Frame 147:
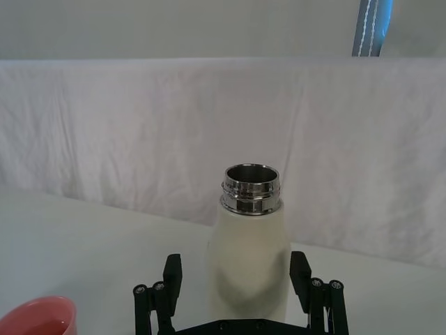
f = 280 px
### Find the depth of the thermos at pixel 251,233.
The camera's distance to the thermos at pixel 251,233 comes out to 0.177 m.

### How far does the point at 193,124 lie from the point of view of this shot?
The range from the camera to the point at 193,124 is 0.548 m.

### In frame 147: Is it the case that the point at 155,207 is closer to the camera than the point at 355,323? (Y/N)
N

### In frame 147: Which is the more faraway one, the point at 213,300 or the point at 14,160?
Of the point at 213,300 and the point at 14,160, the more remote from the camera is the point at 14,160.

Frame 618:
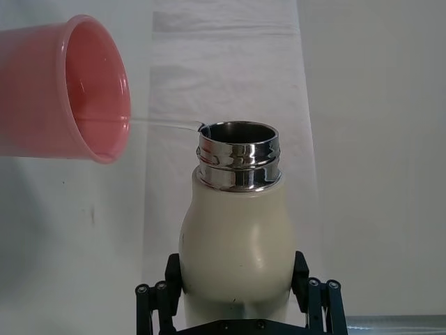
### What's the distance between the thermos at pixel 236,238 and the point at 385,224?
In the real scene, the thermos at pixel 236,238 and the point at 385,224 are separated by 0.678 m, point to point.

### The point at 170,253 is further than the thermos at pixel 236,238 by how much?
Seen from the camera, the point at 170,253 lies further off than the thermos at pixel 236,238 by about 0.349 m.

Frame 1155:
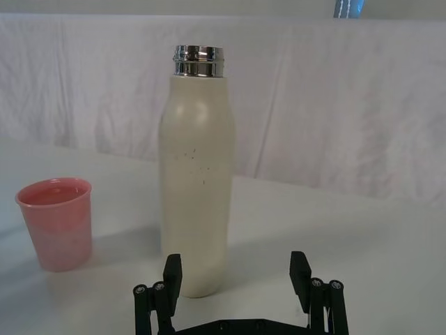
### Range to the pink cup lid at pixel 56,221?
The z-distance from the camera to the pink cup lid at pixel 56,221 is 0.261 m.

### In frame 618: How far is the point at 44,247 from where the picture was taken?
The distance between the lens and the point at 44,247 is 0.204 m.

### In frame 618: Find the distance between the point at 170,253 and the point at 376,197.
Going straight from the point at 170,253 to the point at 376,197 covers 0.525 m.

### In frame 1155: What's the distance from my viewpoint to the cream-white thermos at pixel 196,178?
From the lens, the cream-white thermos at pixel 196,178 is about 0.220 m away.

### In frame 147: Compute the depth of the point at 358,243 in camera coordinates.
Measured from the camera, the point at 358,243 is 0.517 m away.

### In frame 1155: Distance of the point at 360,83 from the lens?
From the lens, the point at 360,83 is about 0.511 m away.

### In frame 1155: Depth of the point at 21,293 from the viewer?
The estimated depth of the point at 21,293 from the camera is 0.261 m.

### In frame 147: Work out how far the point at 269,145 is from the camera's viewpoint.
The camera's distance to the point at 269,145 comes out to 0.507 m.

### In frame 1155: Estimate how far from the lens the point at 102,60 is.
The point at 102,60 lies at roughly 0.646 m from the camera.

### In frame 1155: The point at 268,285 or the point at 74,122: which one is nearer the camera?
In the comparison between the point at 268,285 and the point at 74,122, the closer to the camera is the point at 268,285.

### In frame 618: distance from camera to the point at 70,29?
The point at 70,29 lies at roughly 0.105 m from the camera.

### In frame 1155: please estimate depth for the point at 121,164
The point at 121,164 has a depth from the camera of 0.595 m.

